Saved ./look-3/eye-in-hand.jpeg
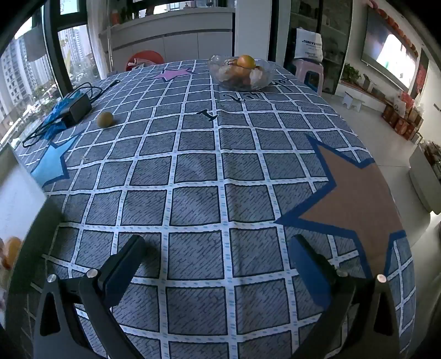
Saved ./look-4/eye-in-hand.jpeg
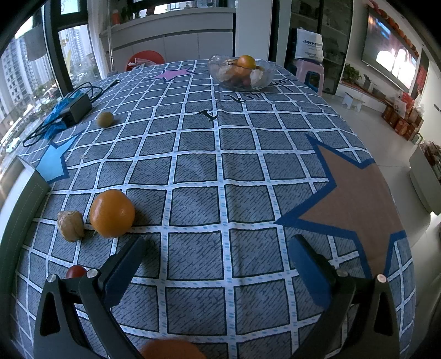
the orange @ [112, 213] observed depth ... 99 mm
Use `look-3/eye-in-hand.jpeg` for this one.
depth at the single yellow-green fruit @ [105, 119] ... 194 mm
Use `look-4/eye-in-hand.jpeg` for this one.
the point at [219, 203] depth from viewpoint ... 129 mm
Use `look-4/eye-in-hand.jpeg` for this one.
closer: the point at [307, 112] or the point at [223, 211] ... the point at [223, 211]
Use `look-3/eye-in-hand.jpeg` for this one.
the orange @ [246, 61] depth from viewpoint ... 242 mm
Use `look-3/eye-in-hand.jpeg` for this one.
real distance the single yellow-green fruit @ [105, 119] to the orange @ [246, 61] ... 257 mm
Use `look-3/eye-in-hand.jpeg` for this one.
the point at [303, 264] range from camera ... 82 mm
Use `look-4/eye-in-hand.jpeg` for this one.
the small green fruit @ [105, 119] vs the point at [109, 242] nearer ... the point at [109, 242]
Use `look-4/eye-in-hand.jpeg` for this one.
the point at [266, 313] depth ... 82 mm
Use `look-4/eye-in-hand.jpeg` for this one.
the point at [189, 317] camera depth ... 82 mm
